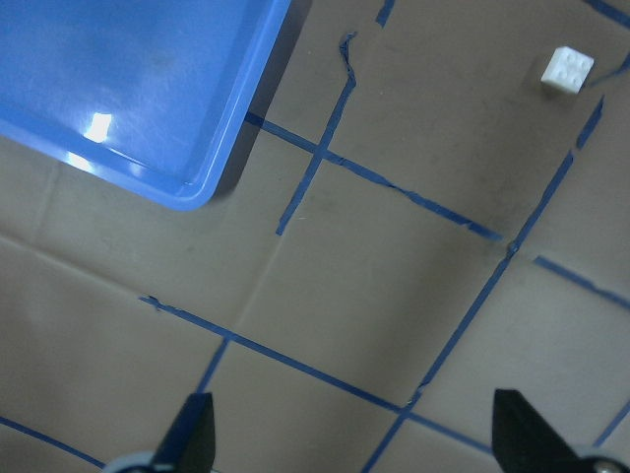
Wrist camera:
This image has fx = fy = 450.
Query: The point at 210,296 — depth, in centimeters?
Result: About 52.7 centimeters
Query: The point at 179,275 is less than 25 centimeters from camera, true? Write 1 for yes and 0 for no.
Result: 0
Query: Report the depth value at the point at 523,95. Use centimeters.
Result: About 45.9 centimeters
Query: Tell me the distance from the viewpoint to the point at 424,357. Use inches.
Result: About 21.4 inches
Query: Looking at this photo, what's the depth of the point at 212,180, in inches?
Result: About 18.1 inches
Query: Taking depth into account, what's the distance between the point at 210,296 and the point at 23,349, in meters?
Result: About 0.246 meters
